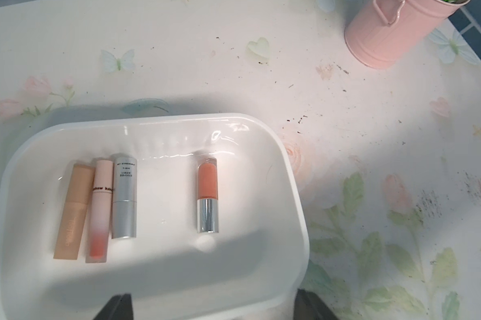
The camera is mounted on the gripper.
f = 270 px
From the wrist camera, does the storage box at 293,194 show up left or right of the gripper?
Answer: Going by the photo, right.
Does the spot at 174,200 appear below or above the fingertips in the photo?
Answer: In the photo, the spot at 174,200 is above the fingertips.
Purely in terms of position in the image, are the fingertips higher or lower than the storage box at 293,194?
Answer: The fingertips are lower in the image.
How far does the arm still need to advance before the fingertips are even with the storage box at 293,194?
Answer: About 14.5 centimeters, forward only.
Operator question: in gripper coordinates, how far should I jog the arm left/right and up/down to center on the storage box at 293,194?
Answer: Shift 7.6 centimeters to the right and 6.7 centimeters down.
